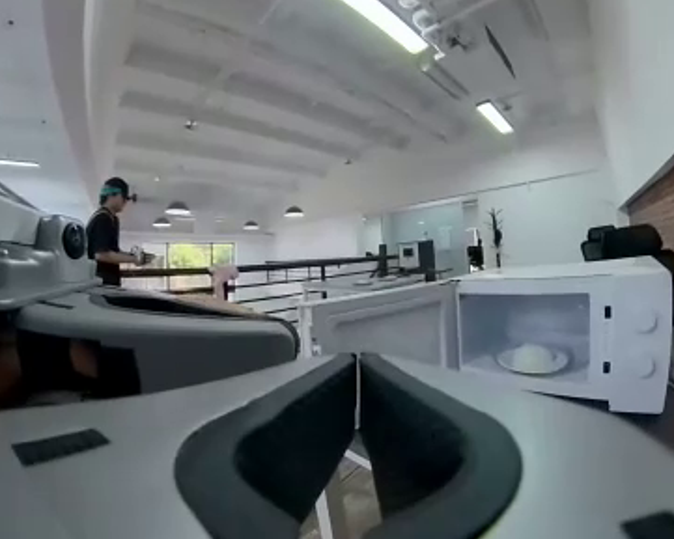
<question>Estimate, in the real 3D scene, the distance from the plate at [531, 359] to the spot at [294, 17]. I need it in m. Format: JSON</question>
<answer>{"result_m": 3.19}</answer>
<question>Estimate, in the real 3D scene, the distance from the spot at [497, 319] to the spot at [195, 23]. I need it in m. Format: JSON</question>
<answer>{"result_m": 3.31}</answer>
<question>Estimate, in the real 3D scene, the distance from the spot at [294, 133] to the spot at [482, 209]. I need it in m. Format: JSON</question>
<answer>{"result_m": 3.82}</answer>
<question>Estimate, in the real 3D scene, the distance from the spot at [585, 68] to the spot at [196, 58]. I need it in m. Format: JSON</question>
<answer>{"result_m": 4.90}</answer>
<question>What is the depth value of the spot at [196, 58]? I need it in m. Format: JSON</question>
<answer>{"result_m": 2.68}</answer>
<question>How far does the camera sit from the plate at [531, 359]? I need it in m. Format: JSON</question>
<answer>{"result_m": 0.53}</answer>
<question>The spot at [294, 17] or the spot at [482, 209]: which one is nearer the camera? Format: JSON</question>
<answer>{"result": "spot at [294, 17]"}</answer>
